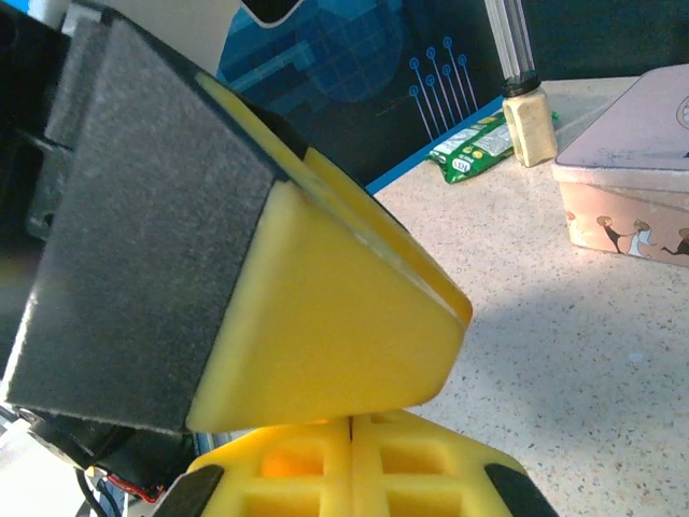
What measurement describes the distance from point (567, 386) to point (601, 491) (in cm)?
7.1

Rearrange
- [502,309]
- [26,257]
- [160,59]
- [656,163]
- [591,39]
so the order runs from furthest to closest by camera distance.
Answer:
[591,39] → [502,309] → [656,163] → [26,257] → [160,59]

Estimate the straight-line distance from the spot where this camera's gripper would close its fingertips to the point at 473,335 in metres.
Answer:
0.291

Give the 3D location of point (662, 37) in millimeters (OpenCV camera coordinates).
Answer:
(430, -307, 568)

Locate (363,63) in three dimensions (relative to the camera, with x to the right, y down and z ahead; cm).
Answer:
(2.8, -32.3, 67.9)

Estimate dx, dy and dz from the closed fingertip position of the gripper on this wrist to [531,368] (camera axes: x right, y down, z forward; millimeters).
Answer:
(136, 44, 218)

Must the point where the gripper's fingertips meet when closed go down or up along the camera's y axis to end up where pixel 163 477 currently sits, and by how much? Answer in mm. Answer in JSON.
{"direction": "down", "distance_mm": 153}

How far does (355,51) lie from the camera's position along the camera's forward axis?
0.668m

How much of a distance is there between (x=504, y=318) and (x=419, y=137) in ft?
1.613

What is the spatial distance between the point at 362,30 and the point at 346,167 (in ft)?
0.704

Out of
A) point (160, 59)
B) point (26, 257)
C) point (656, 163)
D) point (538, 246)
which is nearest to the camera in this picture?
point (160, 59)

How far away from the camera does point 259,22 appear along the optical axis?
11.4 cm

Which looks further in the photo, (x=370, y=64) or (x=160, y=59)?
(x=370, y=64)

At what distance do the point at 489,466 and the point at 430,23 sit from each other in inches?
30.76

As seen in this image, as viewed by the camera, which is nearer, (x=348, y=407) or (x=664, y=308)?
(x=348, y=407)

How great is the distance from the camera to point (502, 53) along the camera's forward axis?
2.478ft

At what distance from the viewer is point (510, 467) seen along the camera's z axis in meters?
0.062

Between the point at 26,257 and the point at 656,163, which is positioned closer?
the point at 26,257

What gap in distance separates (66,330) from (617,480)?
0.282 meters

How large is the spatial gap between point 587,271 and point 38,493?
24.06 inches

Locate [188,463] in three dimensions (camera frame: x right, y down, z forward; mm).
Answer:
(-144, 184, 383)

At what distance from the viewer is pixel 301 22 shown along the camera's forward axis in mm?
621

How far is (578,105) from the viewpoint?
0.613 meters

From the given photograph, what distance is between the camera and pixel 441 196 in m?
0.579

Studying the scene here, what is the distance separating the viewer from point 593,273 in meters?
0.355

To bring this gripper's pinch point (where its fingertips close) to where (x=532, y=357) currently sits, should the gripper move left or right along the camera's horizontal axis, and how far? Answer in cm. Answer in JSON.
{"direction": "right", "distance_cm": 14.0}

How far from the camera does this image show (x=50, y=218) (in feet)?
0.214
